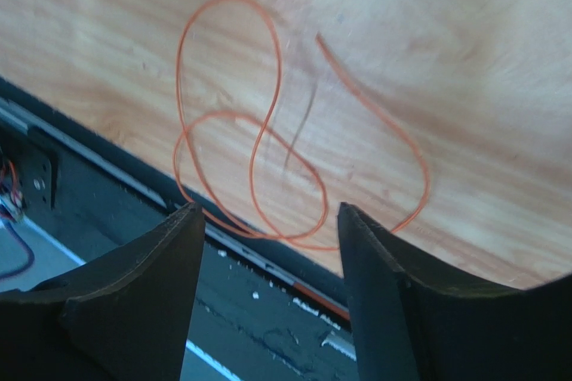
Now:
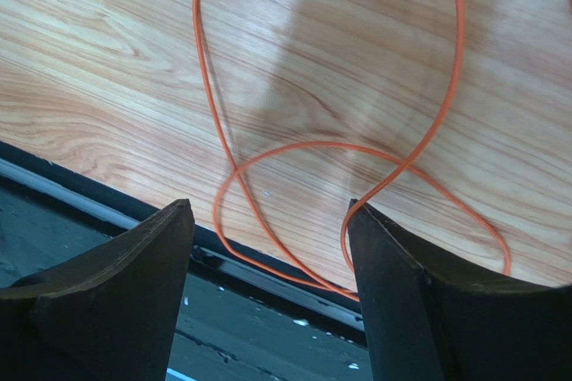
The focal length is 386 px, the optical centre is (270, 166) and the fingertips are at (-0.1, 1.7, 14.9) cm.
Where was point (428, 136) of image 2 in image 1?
[271, 108]
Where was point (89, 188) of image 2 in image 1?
[114, 154]
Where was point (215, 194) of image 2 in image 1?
[174, 150]
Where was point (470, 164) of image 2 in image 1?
[292, 125]
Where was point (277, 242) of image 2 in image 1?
[206, 184]
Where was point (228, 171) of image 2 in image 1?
[180, 134]
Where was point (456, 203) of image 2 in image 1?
[290, 151]
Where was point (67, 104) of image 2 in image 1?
[109, 96]
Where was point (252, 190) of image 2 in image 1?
[193, 147]
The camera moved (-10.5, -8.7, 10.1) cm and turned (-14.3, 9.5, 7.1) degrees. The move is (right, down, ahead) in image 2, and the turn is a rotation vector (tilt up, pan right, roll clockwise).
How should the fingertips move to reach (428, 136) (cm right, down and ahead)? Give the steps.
Same point in image 1: (271, 108)
Lens distortion: small
Corrected for the turn = (271, 108) rotated by (14.3, -9.5, -7.1) degrees = (190, 6)
Parallax in x = 190 − 428 = -238 px
Pixels from centre = 190 − 270 = -80 px
Depth = (focal length × move right − pixels from centre × move ahead) / parallax = (386 × (-10.5) − (-80) × 10.1) / (-238) = (-4053 − (-808)) / (-238) = -3245 / (-238) = 13.6 cm
Right of the camera = (x − centre x) × depth / focal length = (428 − 270) × 13.6 / 386 = 5.6 cm
Down from the camera = (y − centre y) × depth / focal length = (136 − 166) × 13.6 / 386 = -1.1 cm
From the fingertips = (right, down, depth) − fingertips = (5.6, -1.1, 13.6) − (-0.1, 1.7, 14.9) = (5.7, -2.8, -1.3) cm
If I closed now, would that point be between the fingertips? no
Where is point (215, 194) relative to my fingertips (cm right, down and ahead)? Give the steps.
Same point in image 1: (174, 150)
Lens distortion: small
Corrected for the turn = (174, 150) rotated by (14.3, -9.5, -7.1) degrees = (89, 64)
Parallax in y = 64 − 194 = -130 px
Pixels from centre = 64 − 166 = -102 px
Depth = (focal length × move down − pixels from centre × move ahead) / parallax = (386 × (-8.7) − (-102) × 10.1) / (-130) = (-3358.2 − (-1030.2)) / (-130) = -2328 / (-130) = 17.9 cm
Right of the camera = (x − centre x) × depth / focal length = (215 − 270) × 17.9 / 386 = -2.6 cm
Down from the camera = (y − centre y) × depth / focal length = (194 − 166) × 17.9 / 386 = 1.3 cm
From the fingertips = (right, down, depth) − fingertips = (-2.6, 1.3, 17.9) − (-0.1, 1.7, 14.9) = (-2.5, -0.4, 3.0) cm
If I closed now, would that point be between the fingertips? no
